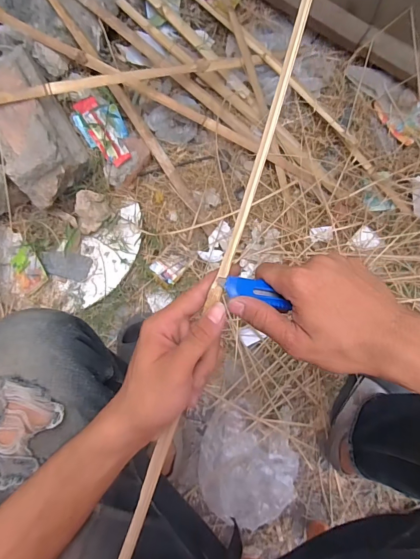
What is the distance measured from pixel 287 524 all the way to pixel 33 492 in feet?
1.964

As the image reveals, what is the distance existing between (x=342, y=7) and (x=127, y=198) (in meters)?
0.664

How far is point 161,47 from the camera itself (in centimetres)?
90.5

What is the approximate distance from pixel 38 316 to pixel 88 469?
150mm

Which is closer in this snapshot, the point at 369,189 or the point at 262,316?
the point at 262,316

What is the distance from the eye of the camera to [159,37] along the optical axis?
3.003 ft

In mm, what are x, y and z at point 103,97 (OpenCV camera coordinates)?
(-256, -443, 885)

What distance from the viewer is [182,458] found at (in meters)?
0.763

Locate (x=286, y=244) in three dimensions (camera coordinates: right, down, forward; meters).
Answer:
(0.172, -0.080, 0.804)

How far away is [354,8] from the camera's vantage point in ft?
2.607

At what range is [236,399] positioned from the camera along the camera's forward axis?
30.41 inches

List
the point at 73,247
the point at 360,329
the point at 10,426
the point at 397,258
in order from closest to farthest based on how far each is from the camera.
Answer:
the point at 360,329
the point at 10,426
the point at 397,258
the point at 73,247

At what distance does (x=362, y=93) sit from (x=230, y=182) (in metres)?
0.385

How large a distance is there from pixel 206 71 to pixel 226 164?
0.230 metres

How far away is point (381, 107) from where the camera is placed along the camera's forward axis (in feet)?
2.795

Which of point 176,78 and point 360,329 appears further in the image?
point 176,78

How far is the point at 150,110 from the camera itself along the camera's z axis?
0.930 meters

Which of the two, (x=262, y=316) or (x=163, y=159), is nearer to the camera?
(x=262, y=316)

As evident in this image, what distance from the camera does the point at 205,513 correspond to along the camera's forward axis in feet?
2.495

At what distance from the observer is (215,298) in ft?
1.030

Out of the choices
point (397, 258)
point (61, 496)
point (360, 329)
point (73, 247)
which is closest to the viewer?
point (360, 329)

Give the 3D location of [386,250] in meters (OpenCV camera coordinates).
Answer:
(0.387, -0.065, 0.781)

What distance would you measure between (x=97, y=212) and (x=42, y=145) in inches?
6.84
